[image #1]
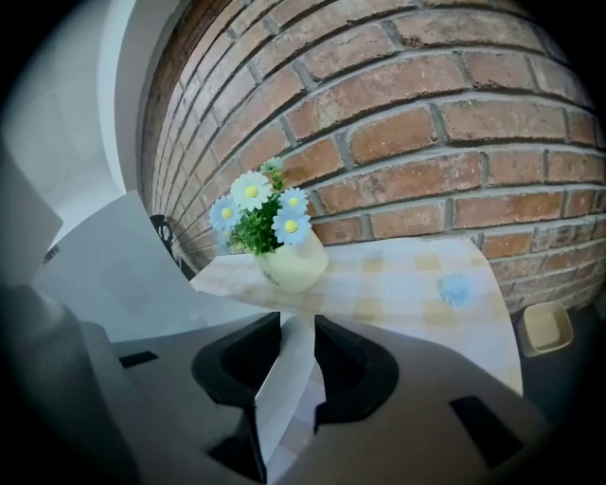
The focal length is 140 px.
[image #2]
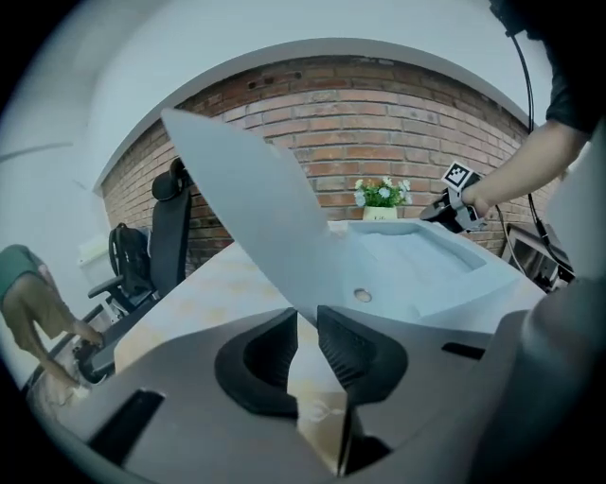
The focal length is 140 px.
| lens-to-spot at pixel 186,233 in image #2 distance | 440 millimeters |
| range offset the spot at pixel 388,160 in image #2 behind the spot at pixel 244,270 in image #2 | 156 millimeters |
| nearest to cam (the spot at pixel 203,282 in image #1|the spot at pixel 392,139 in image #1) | the spot at pixel 392,139 in image #1 |
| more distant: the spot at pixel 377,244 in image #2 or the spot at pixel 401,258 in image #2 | the spot at pixel 377,244 in image #2 |
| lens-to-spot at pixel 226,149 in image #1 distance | 243 millimeters |
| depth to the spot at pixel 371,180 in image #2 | 506 millimeters |
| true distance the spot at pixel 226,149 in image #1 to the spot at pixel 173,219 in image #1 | 722 millimeters |
